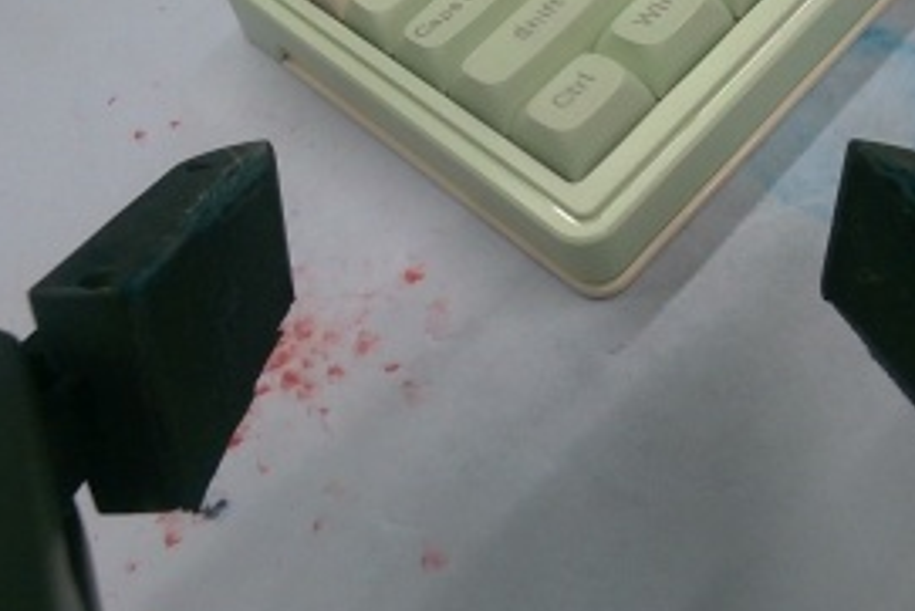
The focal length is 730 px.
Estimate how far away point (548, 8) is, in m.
0.146
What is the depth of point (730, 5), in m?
0.141
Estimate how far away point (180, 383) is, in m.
0.075
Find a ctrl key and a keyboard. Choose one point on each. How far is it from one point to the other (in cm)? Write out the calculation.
Ctrl key: at (575, 119), depth ≈ 13.0 cm
Keyboard: at (565, 1), depth ≈ 14.5 cm
Gap in the image plane ≈ 2.6 cm
Depth gap = 14.5 − 13.0 = 1.5 cm
Total distance = √(gap in the image plane² + depth gap²) = √(2.6² + 1.5²) = 3.0 cm
